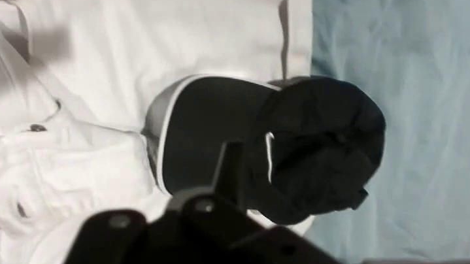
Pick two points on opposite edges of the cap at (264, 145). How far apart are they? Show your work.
Physical size: about 12.4 cm
Edge pixels: (263, 214), (265, 83)
Size in pixels = sqrt((265 - 263)^2 + (214 - 83)^2) = 131 px
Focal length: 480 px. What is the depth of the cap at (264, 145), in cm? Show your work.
Depth = focal length * physical size / size in pixels = 480 * 12.4 / 131 = 45.4 cm
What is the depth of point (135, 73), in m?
0.39
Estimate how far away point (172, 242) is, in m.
0.11
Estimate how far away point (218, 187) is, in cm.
12.7
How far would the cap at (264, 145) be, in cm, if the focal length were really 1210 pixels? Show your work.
Depth = focal length * physical size / size in pixels = 1210 * 12.4 / 131 = 114.5 cm
